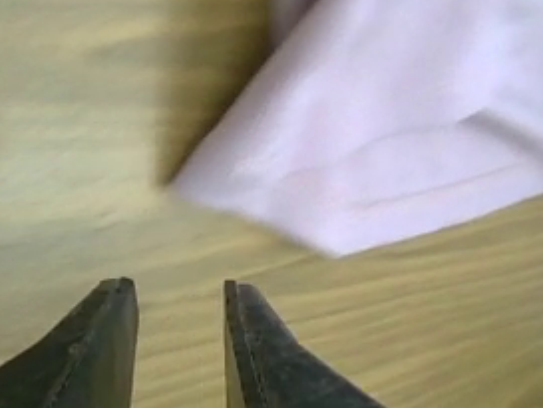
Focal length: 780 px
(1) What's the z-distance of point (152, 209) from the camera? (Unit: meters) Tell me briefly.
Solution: 0.215 metres from the camera.
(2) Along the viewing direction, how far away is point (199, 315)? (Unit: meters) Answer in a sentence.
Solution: Its depth is about 0.237 metres.
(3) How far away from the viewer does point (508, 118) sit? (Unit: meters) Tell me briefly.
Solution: Looks like 0.316 metres.
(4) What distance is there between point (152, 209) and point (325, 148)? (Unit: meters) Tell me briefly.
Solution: Around 0.060 metres, point to point.
